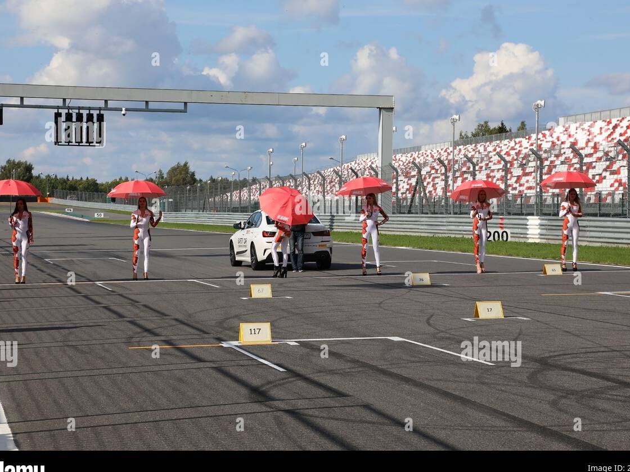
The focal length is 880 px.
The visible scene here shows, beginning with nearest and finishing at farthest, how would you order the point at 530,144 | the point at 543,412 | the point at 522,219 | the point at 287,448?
the point at 287,448 → the point at 543,412 → the point at 522,219 → the point at 530,144

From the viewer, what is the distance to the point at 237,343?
1007cm

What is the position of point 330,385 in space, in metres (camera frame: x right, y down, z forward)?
(0.13, 1.30, 7.68)

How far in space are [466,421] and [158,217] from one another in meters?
13.3

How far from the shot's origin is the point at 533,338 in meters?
10.3

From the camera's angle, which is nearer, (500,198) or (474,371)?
(474,371)

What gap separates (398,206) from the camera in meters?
42.7

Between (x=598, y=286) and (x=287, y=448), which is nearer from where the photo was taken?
(x=287, y=448)

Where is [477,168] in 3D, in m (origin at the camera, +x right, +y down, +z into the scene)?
(6.87, -2.85, 37.32)

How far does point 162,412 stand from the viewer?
662cm

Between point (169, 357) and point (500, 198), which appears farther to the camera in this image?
point (500, 198)

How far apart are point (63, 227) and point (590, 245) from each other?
3772 cm

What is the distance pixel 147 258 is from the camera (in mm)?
18544

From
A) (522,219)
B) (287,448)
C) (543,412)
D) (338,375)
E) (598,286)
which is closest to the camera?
(287,448)

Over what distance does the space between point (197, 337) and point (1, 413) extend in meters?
3.92

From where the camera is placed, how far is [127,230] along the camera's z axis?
168 feet

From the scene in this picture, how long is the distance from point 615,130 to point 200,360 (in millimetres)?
64384

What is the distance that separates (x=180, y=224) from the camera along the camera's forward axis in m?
65.8

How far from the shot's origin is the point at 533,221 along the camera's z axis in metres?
31.8

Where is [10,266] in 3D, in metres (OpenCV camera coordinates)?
(-8.13, 0.80, 23.68)

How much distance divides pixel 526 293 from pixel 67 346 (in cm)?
862

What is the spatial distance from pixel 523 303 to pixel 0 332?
7828mm

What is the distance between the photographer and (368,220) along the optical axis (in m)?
19.9
